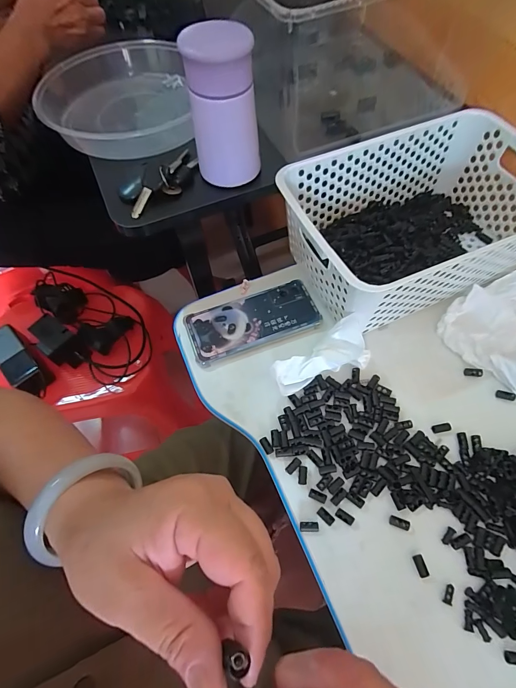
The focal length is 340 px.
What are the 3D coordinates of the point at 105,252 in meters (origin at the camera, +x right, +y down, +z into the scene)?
(-0.332, -0.191, 0.779)

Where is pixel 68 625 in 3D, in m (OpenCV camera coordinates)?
(-0.112, 0.169, 0.188)

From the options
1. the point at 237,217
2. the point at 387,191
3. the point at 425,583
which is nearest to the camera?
the point at 425,583

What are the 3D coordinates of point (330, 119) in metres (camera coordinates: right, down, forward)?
(0.101, -0.301, 0.493)

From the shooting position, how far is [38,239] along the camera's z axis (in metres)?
0.729

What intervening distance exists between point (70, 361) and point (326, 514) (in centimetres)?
53.9

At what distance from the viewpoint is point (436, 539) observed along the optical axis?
0.992 ft

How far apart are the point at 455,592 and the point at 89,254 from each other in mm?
846

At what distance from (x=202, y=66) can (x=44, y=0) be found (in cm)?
40.2

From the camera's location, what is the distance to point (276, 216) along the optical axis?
0.782m

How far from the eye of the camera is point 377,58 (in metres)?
0.574

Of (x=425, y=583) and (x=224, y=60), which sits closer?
(x=425, y=583)

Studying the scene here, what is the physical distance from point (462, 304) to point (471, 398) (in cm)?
12.7

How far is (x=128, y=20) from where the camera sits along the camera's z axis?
0.697 metres

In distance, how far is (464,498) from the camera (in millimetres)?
316

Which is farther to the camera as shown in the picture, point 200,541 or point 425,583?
point 425,583

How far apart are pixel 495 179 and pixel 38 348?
2.566 ft

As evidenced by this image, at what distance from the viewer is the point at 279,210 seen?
2.530ft

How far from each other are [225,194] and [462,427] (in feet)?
1.252

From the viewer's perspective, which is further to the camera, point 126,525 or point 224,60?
point 224,60

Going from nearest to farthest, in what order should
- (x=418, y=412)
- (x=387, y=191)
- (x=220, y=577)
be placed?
(x=220, y=577)
(x=418, y=412)
(x=387, y=191)

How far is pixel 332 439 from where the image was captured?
35.5cm

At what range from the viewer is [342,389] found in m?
0.385
